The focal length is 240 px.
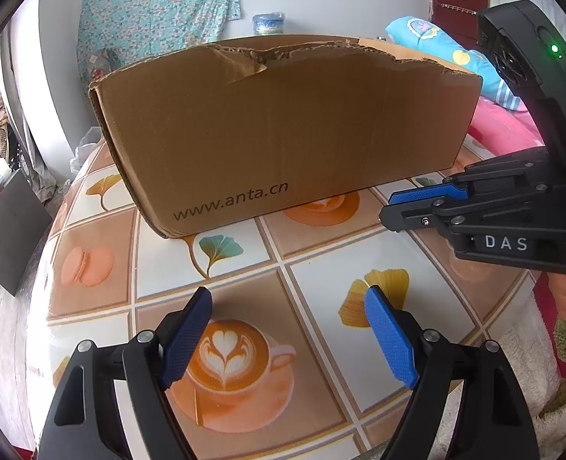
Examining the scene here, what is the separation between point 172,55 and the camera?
70 mm

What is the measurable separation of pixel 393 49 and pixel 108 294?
0.389 metres

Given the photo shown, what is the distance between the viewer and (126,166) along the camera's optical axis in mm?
100

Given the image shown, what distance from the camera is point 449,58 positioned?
1.356 ft

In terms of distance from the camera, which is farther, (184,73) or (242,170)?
(242,170)

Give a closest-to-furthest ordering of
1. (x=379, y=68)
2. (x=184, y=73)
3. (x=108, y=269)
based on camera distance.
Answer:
(x=184, y=73)
(x=379, y=68)
(x=108, y=269)

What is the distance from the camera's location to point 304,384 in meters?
0.092

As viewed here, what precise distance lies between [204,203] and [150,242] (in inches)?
2.15

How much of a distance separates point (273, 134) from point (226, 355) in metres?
0.117

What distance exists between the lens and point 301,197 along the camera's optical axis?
0.538ft

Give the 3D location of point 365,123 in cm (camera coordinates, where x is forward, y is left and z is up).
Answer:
(13.2, -5.3, 6.8)

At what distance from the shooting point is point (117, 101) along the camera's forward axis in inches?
2.91

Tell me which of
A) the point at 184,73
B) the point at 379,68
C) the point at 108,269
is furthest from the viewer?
the point at 108,269

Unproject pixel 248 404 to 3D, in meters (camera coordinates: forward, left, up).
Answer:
(0.085, 0.017, -0.080)

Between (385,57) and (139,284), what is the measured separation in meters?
0.202

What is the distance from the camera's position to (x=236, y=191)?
140 mm

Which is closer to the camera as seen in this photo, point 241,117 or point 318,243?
point 241,117

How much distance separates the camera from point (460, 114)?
0.489 ft

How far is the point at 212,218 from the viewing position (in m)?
0.149

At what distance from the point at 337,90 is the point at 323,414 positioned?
0.163m

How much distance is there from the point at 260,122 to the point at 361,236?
0.315 ft

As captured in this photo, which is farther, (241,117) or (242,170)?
(242,170)

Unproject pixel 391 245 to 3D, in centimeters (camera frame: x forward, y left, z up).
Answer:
(14.4, -7.2, -1.0)
